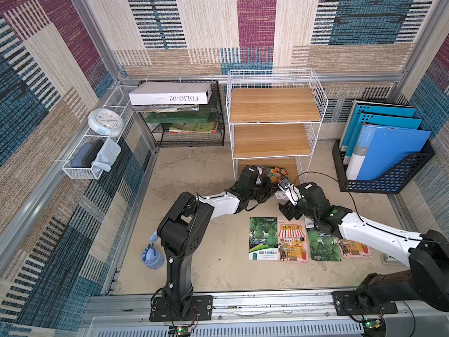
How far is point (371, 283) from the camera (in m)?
0.644
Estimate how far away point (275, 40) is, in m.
0.853
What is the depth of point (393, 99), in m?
1.034
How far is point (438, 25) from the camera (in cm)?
79.6
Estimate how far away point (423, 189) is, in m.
0.894
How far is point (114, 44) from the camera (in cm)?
85.3
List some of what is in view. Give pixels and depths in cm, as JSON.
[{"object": "black file holder", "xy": [393, 179], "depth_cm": 94.0}, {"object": "dark blue case", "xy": [87, 153], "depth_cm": 66.5}, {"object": "red green book", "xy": [203, 127], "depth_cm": 102.8}, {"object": "white round clock", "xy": [105, 122], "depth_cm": 76.0}, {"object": "white folio box", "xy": [176, 93], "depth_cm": 80.7}, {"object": "blue folder front", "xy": [378, 150], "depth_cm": 88.9}]
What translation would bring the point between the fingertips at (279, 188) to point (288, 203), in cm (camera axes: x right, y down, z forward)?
1.3, 3.2, -16.8
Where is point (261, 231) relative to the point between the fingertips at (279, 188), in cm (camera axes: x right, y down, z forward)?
-7.7, 16.8, -3.2
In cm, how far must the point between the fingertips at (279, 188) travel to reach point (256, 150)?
19.9
